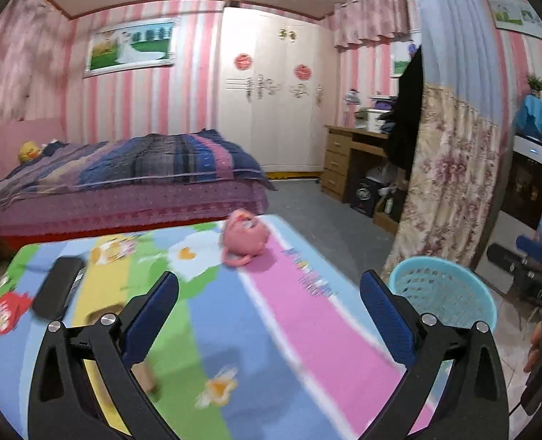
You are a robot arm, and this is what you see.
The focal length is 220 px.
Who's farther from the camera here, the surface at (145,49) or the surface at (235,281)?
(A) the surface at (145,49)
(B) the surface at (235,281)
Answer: A
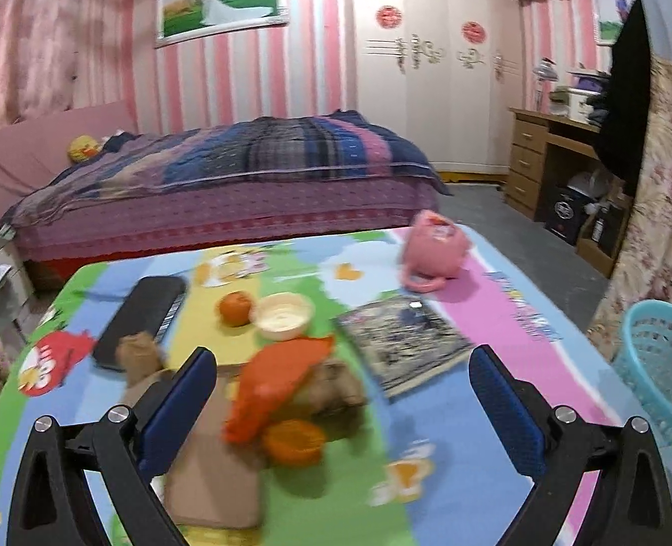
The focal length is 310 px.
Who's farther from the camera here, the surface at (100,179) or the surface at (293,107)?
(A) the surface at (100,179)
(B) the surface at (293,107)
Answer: B
